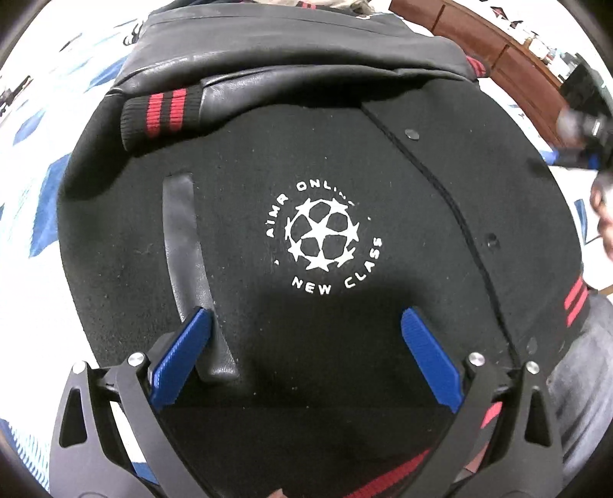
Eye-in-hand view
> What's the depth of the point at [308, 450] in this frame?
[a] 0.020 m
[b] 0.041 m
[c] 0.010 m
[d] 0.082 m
[d]
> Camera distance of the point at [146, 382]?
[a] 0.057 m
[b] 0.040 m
[a]
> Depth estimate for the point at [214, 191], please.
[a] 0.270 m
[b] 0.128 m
[b]
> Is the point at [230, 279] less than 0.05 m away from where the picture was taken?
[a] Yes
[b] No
[b]
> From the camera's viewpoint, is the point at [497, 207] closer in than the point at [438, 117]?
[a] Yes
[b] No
[a]
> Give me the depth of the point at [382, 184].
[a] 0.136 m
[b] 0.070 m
[a]
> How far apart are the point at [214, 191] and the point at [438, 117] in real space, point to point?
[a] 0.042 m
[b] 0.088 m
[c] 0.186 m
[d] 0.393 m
[c]
